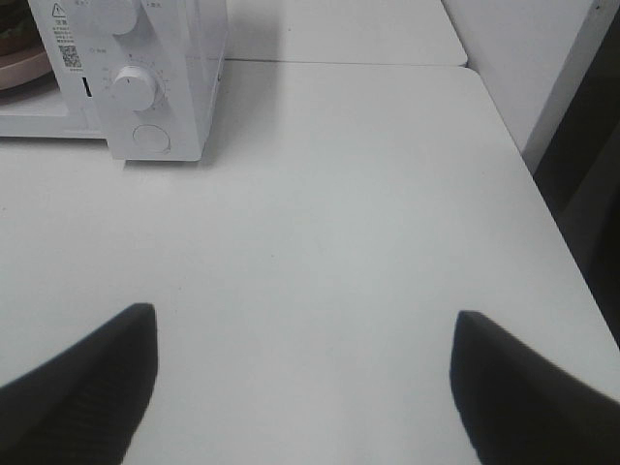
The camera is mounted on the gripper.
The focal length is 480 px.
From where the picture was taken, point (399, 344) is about 0.39 meters away.
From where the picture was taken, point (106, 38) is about 0.41 meters away.
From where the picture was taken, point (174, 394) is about 0.36 meters away.
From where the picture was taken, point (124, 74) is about 0.43 meters away.
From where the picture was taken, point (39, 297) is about 0.41 meters away.
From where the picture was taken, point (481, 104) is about 0.64 meters away.
